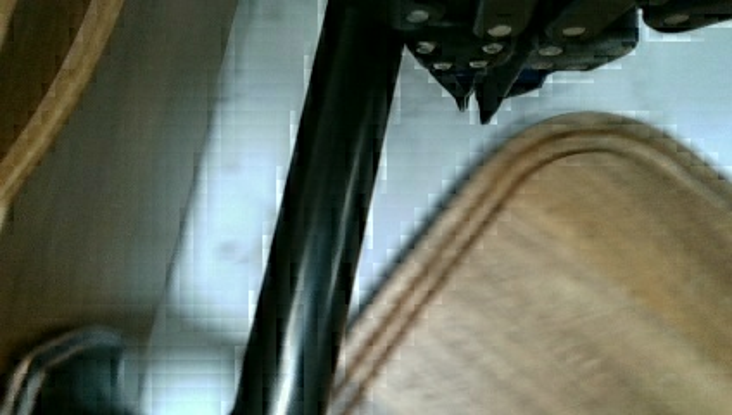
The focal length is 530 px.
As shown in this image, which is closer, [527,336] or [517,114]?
[527,336]

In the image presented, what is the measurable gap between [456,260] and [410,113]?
63 mm

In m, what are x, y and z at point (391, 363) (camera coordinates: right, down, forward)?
(0.006, 0.057, 0.187)

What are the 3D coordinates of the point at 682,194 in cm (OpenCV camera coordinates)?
(11.6, -0.3, 20.1)

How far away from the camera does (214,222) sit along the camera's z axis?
20.6cm

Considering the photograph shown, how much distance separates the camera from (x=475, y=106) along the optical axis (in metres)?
0.22

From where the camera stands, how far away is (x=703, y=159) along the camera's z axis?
0.20m

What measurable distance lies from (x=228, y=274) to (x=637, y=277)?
0.15 meters

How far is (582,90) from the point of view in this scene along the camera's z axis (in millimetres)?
217

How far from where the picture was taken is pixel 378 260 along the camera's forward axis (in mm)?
206

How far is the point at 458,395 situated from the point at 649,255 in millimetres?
87

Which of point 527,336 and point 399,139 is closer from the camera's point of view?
point 527,336

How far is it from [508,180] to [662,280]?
67 mm

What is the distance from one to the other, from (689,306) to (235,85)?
0.19 meters

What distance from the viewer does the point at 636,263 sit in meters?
0.20

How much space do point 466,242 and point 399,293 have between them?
31 millimetres

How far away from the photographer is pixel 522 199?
0.647 ft

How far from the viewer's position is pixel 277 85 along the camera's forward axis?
0.703 ft

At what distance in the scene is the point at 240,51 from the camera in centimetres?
21.5

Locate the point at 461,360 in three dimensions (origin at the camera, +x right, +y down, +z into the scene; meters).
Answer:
(0.031, 0.056, 0.189)

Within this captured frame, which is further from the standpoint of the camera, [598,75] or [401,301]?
[598,75]
